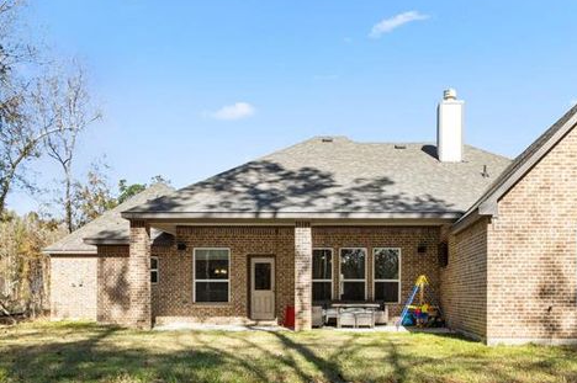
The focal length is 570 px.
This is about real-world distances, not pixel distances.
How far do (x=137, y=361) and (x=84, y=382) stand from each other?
5.76 ft

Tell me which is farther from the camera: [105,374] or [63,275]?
[63,275]

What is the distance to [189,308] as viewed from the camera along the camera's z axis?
18053mm

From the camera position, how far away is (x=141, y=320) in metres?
15.6

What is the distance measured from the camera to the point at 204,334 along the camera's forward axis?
14.4m

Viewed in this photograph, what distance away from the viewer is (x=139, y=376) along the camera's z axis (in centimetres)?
853

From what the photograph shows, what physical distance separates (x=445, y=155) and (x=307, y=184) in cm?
515

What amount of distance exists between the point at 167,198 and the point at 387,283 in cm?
687

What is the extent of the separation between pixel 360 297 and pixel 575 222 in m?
7.21

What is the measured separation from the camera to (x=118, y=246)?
20.0 metres

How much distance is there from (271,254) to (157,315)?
4142mm

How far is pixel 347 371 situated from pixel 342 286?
331 inches

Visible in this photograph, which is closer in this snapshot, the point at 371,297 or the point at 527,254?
the point at 527,254

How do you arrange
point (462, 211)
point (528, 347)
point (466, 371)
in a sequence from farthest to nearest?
point (462, 211) → point (528, 347) → point (466, 371)

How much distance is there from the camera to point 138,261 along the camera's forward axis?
51.2 ft

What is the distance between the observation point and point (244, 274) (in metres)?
18.0

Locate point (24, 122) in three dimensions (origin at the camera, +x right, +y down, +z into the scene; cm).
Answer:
(-1092, -273, 2545)

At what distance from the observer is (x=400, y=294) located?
1683 centimetres

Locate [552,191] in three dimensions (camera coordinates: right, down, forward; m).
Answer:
(5.56, 0.01, 11.69)

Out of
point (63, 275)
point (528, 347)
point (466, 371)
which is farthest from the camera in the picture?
point (63, 275)

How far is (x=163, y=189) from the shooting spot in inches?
992

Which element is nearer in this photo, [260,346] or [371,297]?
[260,346]

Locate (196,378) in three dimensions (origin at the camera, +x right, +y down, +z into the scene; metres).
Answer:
(-1.34, 2.77, 8.33)
